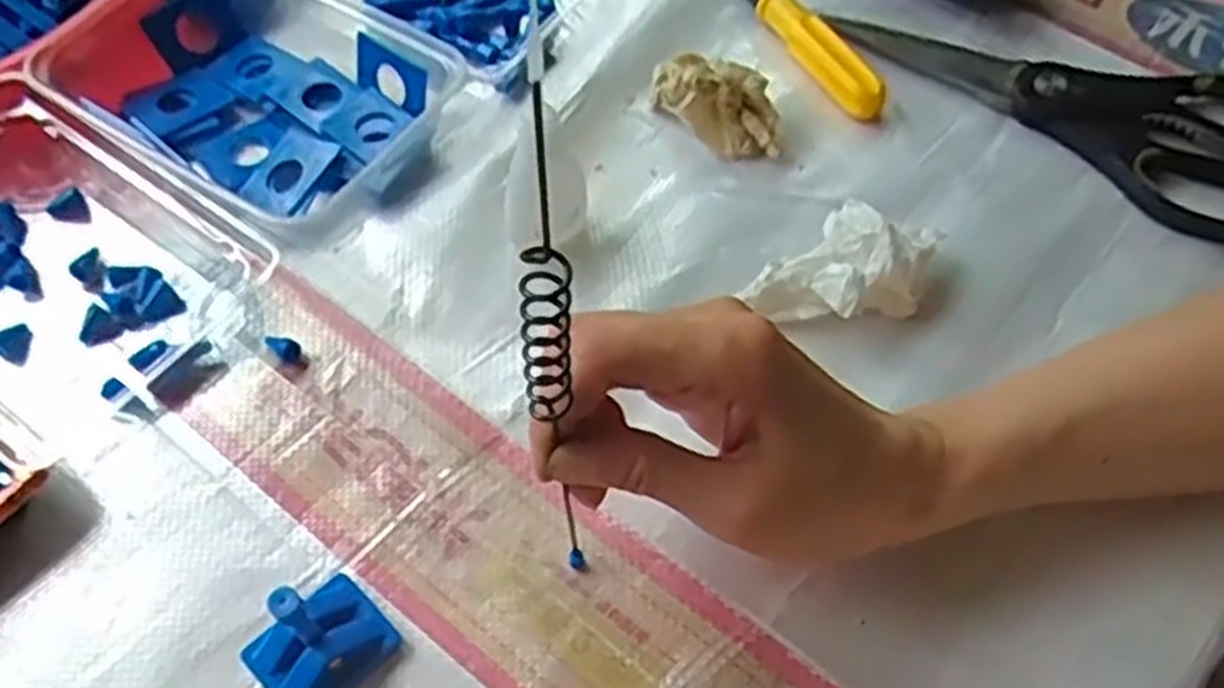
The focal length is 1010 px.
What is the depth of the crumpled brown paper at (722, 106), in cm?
43.2
